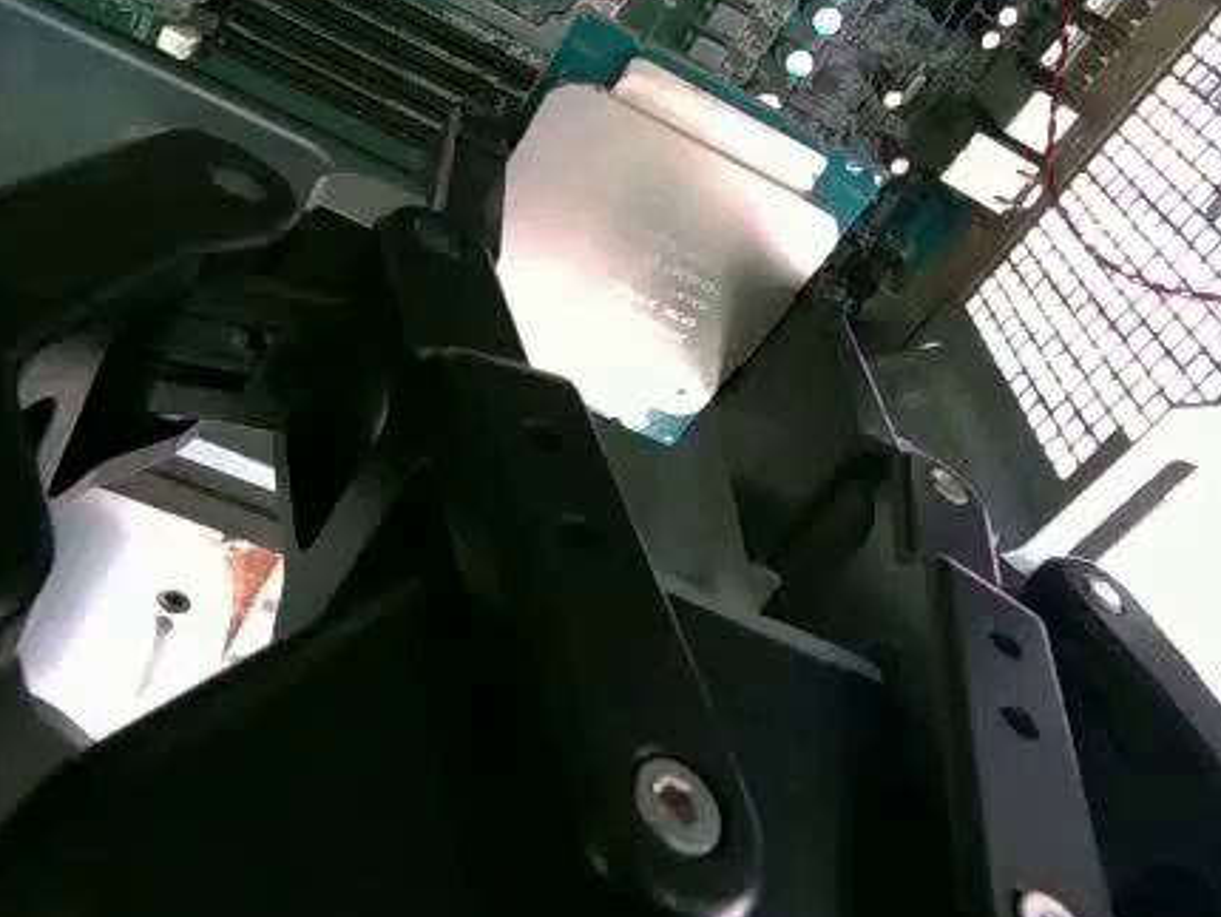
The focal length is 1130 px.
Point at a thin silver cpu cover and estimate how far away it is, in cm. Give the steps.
Pixel: (665, 220)
Edges: (509, 175), (777, 318)
Apparent size = sqrt((777 - 509)^2 + (318 - 175)^2) = 304 px
Actual size: about 4.1 cm
Depth = focal length * actual size / apparent size = 1130 * 4.1 / 304 = 15.2 cm
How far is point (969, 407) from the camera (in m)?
0.290
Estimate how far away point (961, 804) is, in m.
0.075
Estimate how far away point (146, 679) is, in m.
0.406
